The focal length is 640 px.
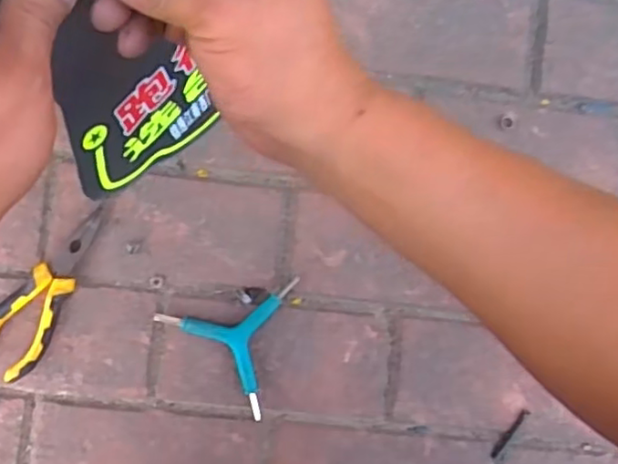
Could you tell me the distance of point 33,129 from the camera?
243 mm

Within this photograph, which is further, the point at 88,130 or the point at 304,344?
the point at 304,344

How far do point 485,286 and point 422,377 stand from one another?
1.002ft

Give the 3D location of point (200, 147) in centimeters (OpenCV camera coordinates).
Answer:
(-9.0, -7.1, 52.9)

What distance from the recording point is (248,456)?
52.6cm

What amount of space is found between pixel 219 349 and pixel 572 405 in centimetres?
31.3

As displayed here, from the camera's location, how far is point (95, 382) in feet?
1.68

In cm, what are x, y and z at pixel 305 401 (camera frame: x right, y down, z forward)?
(-0.3, 14.3, 53.9)

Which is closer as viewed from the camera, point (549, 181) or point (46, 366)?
point (549, 181)

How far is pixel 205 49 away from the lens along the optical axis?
25.1 cm

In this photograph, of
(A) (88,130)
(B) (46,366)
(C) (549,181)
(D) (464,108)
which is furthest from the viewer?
(D) (464,108)

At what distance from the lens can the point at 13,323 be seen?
49.6 cm

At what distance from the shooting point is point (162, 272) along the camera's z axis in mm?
522

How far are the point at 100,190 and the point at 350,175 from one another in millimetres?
211

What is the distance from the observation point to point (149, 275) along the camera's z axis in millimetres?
520

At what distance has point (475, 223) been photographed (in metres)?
0.25

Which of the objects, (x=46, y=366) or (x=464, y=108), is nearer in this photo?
(x=46, y=366)

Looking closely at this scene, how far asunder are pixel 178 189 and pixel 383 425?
0.26 meters

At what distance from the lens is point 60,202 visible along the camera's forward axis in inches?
20.32

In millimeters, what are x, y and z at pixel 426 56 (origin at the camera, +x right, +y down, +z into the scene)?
(100, -150, 555)

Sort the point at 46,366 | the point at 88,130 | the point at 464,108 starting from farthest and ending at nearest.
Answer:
the point at 464,108 > the point at 46,366 > the point at 88,130

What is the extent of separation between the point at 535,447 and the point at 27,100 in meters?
0.49

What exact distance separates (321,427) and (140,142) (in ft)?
0.93
